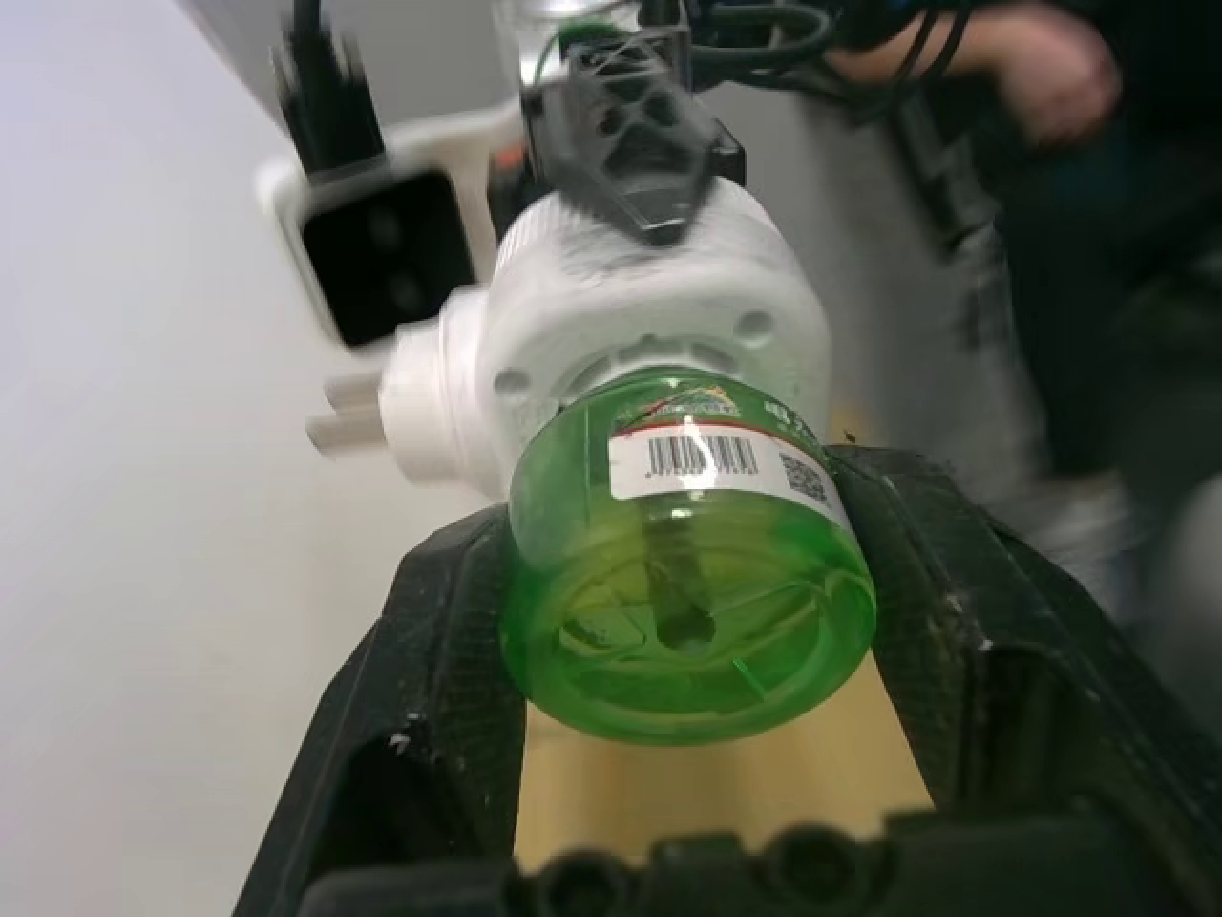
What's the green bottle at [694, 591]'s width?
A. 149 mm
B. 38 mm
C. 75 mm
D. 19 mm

B.

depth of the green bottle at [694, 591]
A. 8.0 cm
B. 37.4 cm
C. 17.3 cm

A.

